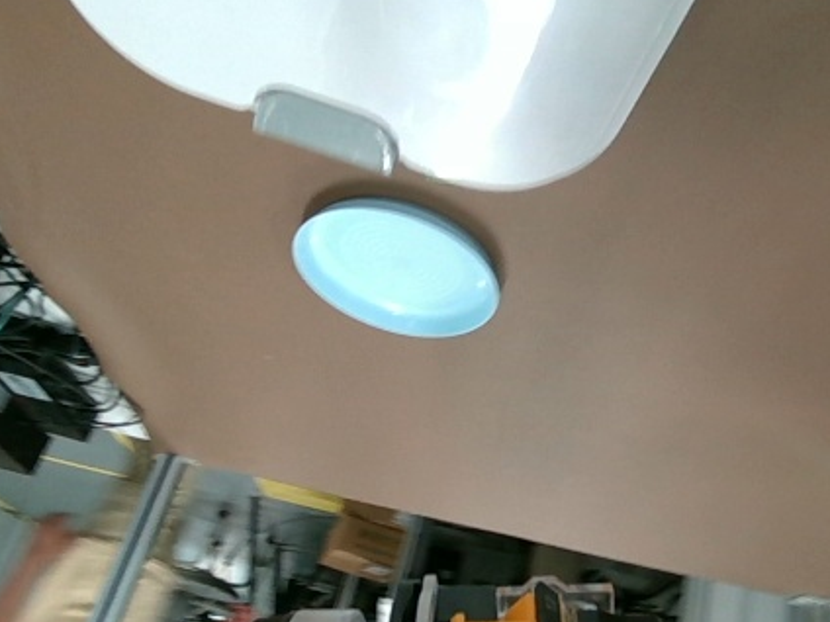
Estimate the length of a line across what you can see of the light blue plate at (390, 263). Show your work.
Actual size: about 18.8 cm
Opposite edges: (295, 233), (498, 300)
Apparent size = sqrt((498 - 295)^2 + (300 - 233)^2) = 214 px
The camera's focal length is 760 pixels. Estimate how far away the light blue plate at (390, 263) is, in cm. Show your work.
Distance = focal length * actual size / apparent size = 760 * 18.8 / 214 = 66.8 cm
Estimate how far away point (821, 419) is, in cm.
77.8
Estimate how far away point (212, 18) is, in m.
0.300
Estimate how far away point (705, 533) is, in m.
1.133
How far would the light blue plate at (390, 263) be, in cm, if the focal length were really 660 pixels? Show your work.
Distance = focal length * actual size / apparent size = 660 * 18.8 / 214 = 58.0 cm
